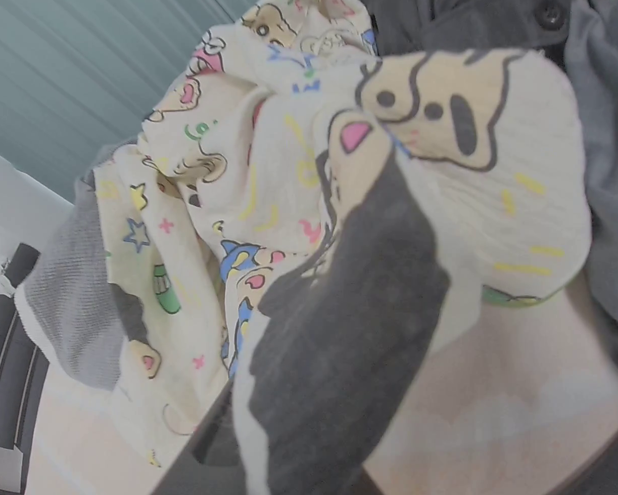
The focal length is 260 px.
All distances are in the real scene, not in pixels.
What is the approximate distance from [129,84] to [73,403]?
4.942ft

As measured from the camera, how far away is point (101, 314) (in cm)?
15.2

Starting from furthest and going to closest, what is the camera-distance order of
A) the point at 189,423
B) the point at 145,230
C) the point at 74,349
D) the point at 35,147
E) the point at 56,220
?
1. the point at 56,220
2. the point at 35,147
3. the point at 74,349
4. the point at 145,230
5. the point at 189,423

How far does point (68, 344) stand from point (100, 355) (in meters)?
0.038

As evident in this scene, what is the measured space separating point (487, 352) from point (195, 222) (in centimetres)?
13.6

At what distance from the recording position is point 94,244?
14.3 centimetres

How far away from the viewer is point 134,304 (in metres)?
0.116

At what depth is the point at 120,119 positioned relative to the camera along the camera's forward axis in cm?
116.3

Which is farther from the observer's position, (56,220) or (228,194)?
(56,220)

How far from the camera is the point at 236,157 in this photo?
11.5 centimetres

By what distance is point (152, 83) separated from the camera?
41.51 inches

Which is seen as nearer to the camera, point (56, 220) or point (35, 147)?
point (35, 147)

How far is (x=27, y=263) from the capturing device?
1013 mm

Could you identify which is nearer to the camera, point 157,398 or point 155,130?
point 157,398

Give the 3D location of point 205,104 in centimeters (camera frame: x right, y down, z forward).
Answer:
(-6.3, -9.1, 14.2)

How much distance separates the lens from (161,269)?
0.424 feet

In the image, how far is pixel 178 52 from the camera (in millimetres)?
960

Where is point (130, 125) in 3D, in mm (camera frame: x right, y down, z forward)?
(-1038, -725, 1216)

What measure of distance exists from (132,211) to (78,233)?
64 millimetres

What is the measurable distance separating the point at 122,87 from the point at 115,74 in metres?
0.083

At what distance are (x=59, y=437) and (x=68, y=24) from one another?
5.309 ft

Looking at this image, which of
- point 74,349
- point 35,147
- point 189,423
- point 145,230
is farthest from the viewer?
point 35,147

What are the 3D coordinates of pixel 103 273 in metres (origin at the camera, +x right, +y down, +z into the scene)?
(-0.140, 0.021, 0.146)
